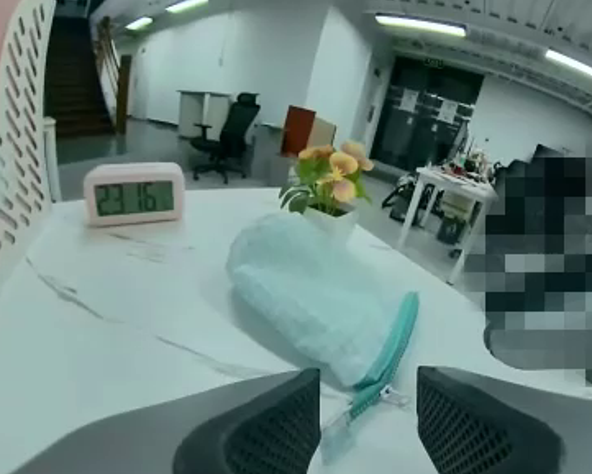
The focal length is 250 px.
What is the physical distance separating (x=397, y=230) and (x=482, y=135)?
280.5 centimetres

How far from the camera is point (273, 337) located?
0.660 ft

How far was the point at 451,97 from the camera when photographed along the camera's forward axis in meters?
3.523

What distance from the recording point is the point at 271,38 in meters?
2.924

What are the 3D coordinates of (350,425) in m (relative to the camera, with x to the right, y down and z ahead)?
(0.029, 0.123, 0.134)

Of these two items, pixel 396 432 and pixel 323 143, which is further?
pixel 323 143

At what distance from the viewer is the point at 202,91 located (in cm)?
371.4

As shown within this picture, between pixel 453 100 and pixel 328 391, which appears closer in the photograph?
pixel 328 391

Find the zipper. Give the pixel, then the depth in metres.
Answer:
(397,338), 0.181 metres

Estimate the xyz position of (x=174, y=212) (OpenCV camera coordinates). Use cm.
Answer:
(-17.6, -3.6, 36.1)

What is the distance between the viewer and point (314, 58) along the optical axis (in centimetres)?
271.3

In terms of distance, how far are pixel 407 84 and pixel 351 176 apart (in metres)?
4.985

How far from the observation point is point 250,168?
3.224 metres

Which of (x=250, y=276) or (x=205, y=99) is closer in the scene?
(x=250, y=276)

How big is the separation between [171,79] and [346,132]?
3.209 m

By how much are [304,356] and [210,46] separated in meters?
4.678

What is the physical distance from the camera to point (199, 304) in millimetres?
228

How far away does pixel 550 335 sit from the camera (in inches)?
2.78
